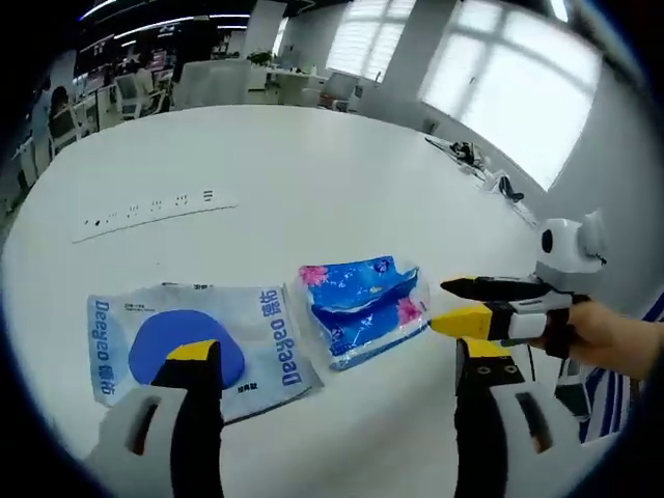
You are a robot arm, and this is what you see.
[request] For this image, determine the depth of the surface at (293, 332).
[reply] approximately 6.5 in
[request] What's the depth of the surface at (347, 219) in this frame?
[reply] approximately 12.6 in
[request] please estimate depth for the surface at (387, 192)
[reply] approximately 16.5 in
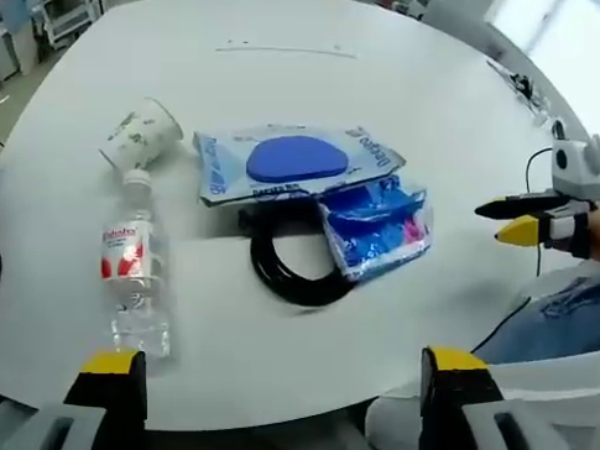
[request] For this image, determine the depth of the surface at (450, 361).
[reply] approximately 3.1 in
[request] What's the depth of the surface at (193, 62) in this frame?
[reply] approximately 14.6 in
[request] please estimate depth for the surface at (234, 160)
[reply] approximately 10.3 in
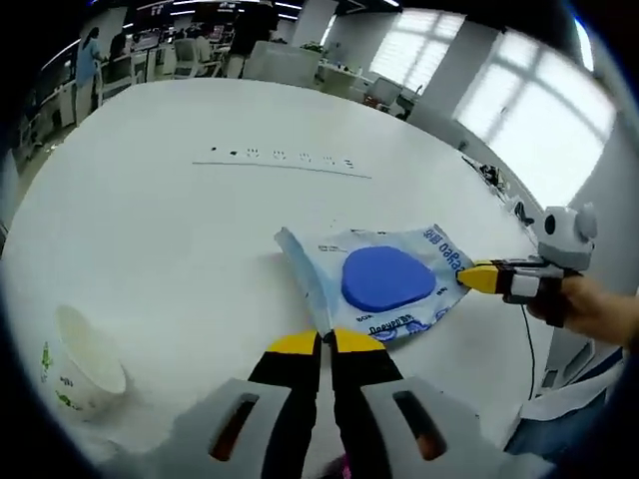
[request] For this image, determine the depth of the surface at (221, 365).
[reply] approximately 4.6 in
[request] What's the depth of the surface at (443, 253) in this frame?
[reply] approximately 8.4 in
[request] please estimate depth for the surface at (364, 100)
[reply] approximately 93.0 in
